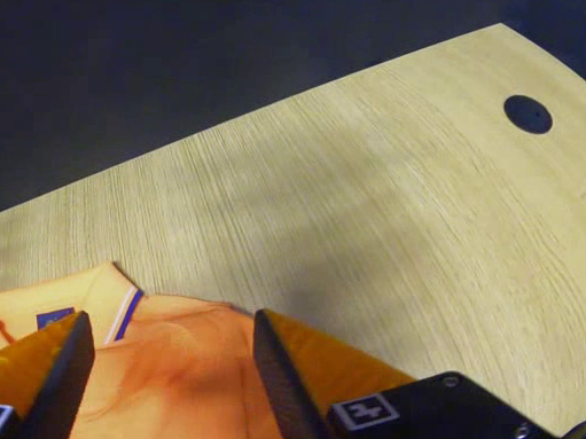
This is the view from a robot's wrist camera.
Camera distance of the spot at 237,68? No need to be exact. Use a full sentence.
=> In camera coordinates, the spot at 237,68 has a depth of 279 mm.
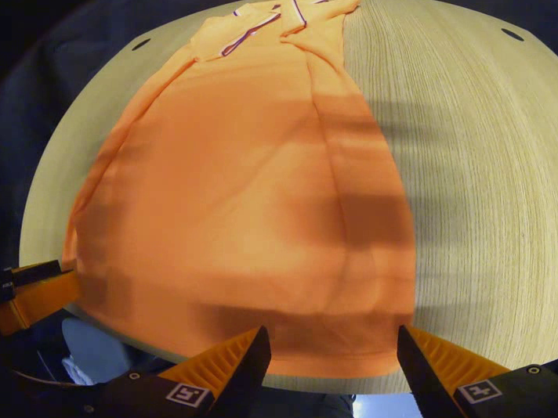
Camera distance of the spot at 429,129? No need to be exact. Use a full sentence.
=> In camera coordinates, the spot at 429,129 has a depth of 168 mm.
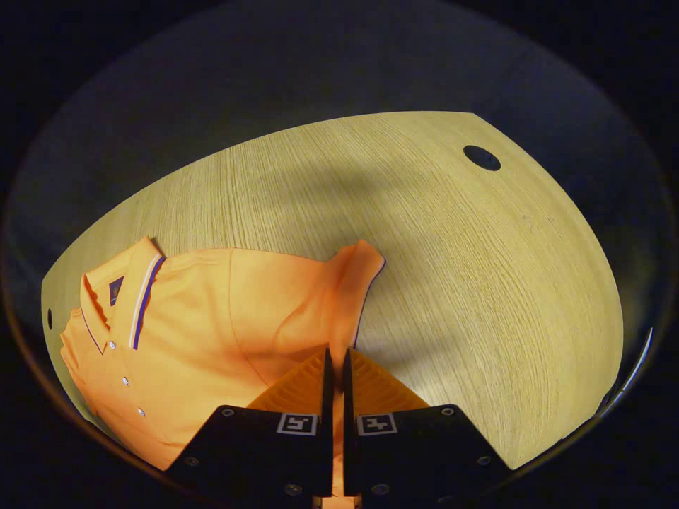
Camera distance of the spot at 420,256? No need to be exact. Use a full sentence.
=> In camera coordinates, the spot at 420,256 has a depth of 158 mm.
